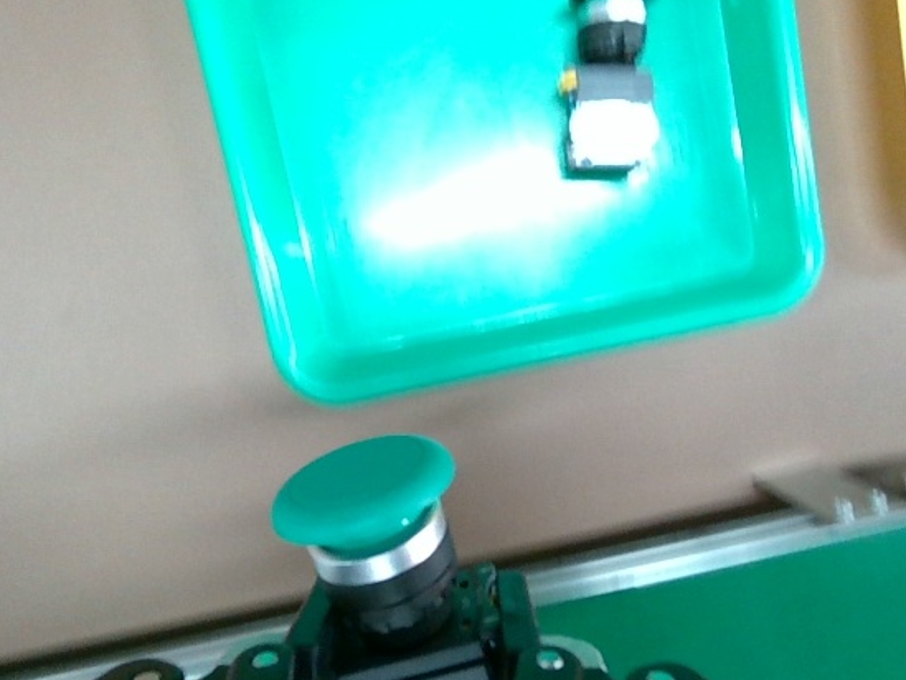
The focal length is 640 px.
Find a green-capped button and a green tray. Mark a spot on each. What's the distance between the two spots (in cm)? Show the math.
Green-capped button: at (355, 500), depth ≈ 13.1 cm
Green tray: at (428, 251), depth ≈ 30.5 cm
Offset across the image ≈ 8.6 cm
Depth offset = 30.5 - 13.1 = 17.4 cm
Distance = √(offset across the image² + depth offset²) = √(8.6² + 17.4²) = 19.4 cm
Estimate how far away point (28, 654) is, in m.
0.333
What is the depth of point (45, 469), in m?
0.318
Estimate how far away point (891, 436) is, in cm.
32.0
